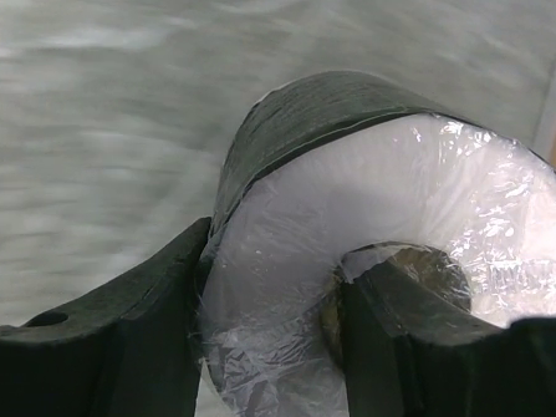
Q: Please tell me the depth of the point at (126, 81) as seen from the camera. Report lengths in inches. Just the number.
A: 8.2
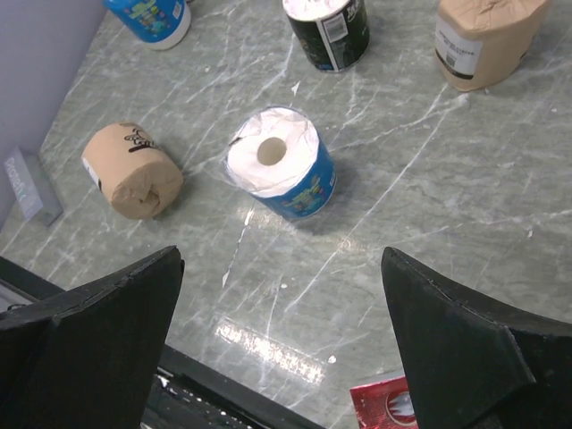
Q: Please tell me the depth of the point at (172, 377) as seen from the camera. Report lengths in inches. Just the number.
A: 18.7
